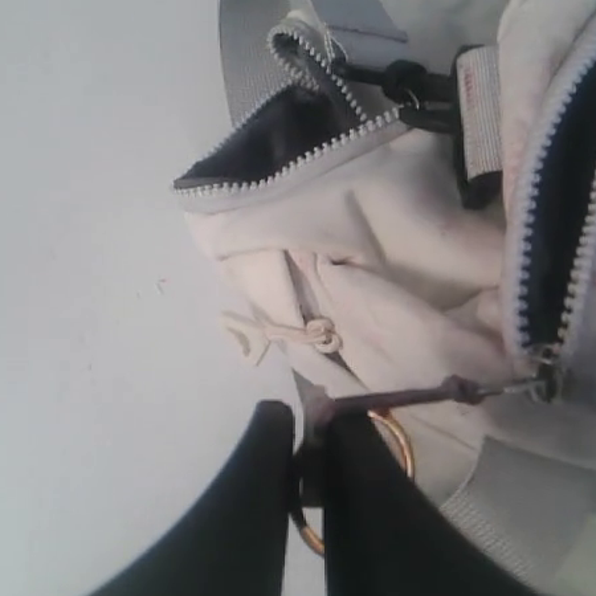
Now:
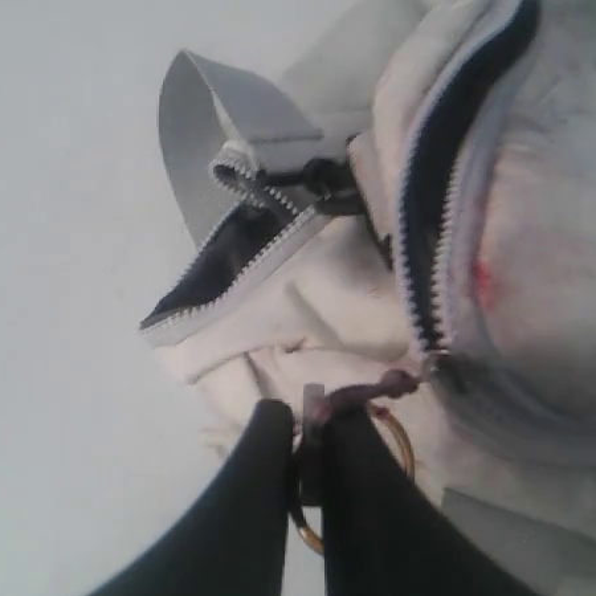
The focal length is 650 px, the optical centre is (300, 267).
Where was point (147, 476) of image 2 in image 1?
hidden
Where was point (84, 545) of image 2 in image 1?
out of view
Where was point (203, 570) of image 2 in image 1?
on the gripper
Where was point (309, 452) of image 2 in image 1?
on the gripper
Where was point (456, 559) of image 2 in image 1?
on the gripper
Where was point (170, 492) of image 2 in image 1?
hidden
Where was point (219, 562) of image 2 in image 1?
on the gripper
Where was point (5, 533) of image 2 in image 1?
out of view
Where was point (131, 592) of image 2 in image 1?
on the gripper
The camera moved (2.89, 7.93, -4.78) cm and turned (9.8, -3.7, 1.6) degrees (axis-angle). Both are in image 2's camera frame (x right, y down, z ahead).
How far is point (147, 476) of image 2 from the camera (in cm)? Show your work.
Match in image 1: hidden, so can't triangulate
Depth by eye ~ 30.7 cm
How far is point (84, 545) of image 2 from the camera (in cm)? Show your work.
Match in image 1: out of view, so can't triangulate
Depth by eye ~ 29.6 cm
